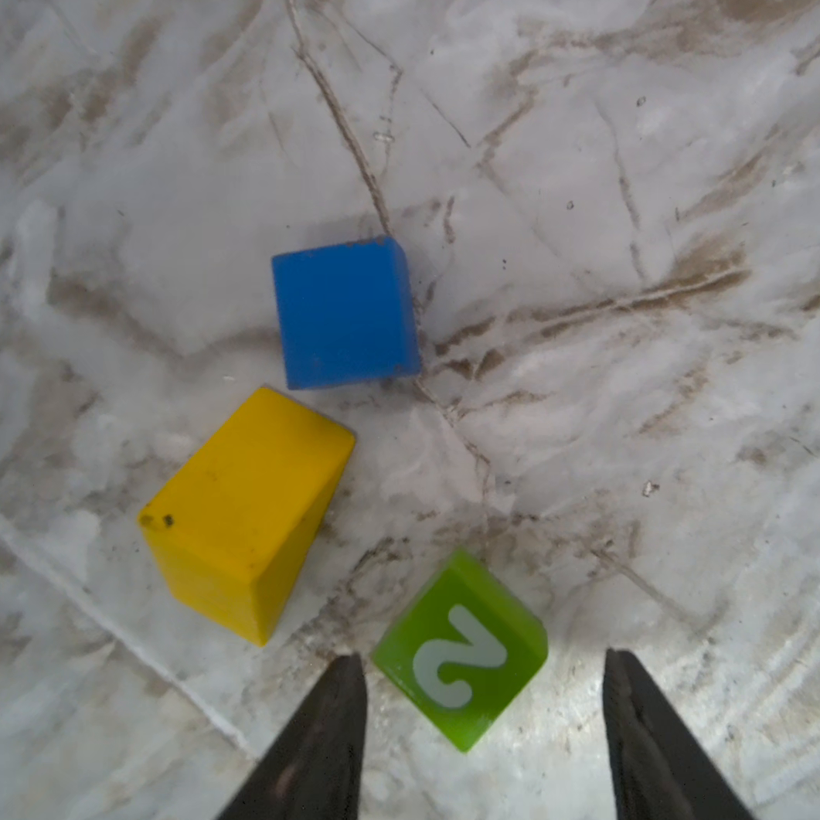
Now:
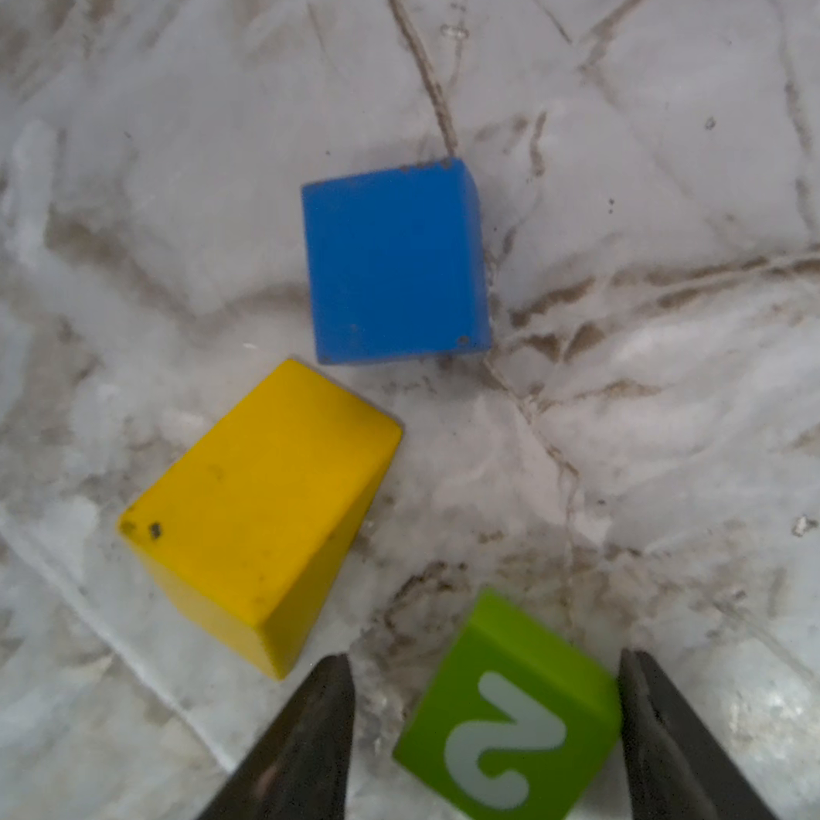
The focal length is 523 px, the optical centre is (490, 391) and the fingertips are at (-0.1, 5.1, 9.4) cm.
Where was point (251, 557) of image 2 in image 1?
[244, 535]
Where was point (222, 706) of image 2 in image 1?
[214, 673]
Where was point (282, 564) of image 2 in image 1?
[268, 539]
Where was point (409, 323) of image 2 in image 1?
[358, 355]
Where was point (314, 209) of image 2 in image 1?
[281, 273]
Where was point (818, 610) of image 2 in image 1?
[663, 549]
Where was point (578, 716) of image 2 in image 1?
[514, 643]
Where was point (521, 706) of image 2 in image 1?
[476, 632]
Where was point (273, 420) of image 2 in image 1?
[253, 434]
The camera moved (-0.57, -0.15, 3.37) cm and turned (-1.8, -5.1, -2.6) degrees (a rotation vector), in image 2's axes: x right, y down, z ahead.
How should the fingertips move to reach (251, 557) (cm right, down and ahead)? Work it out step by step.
Match in image 1: (244, 535)
Lens distortion: small
Without the rotation = (244, 535) rotated by (1.8, 5.1, 2.6) degrees = (295, 503)
Shift in y = 503 - 557 = -54 px
Pixels from centre = 503 - 391 = 112 px
Depth = (focal length * move down - pixels from centre * move ahead) / shift = (523 * (-0.15) - 112 * 3.37) / (-54) = (-78.45 - 377.44) / (-54) = -455.89 / (-54) = 8.4 cm
Right of the camera: about -3.8 cm
Down from the camera: about 2.5 cm
Offset = (right, down, depth) - fingertips = (-3.8, 2.5, 8.4) - (-0.1, 5.1, 9.4) = (-3.7, -2.6, -1.0) cm
If I closed now, would that point be between the fingertips? no
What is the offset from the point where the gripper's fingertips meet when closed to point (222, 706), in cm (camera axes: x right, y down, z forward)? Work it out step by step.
Match in image 1: (214, 673)
Lens distortion: small
Without the rotation = (214, 673) rotated by (1.8, 5.1, 2.6) degrees = (263, 630)
Shift in y = 630 - 706 = -76 px
Pixels from centre = 630 - 391 = 239 px
Depth = (focal length * move down - pixels from centre * move ahead) / shift = (523 * (-0.15) - 239 * 3.37) / (-76) = (-78.45 - 805.43) / (-76) = -883.88 / (-76) = 11.6 cm
Right of the camera: about -5.9 cm
Down from the camera: about 6.5 cm
Offset = (right, down, depth) - fingertips = (-5.9, 6.5, 11.6) - (-0.1, 5.1, 9.4) = (-5.8, 1.4, 2.2) cm
If I closed now, would that point be between the fingertips? no
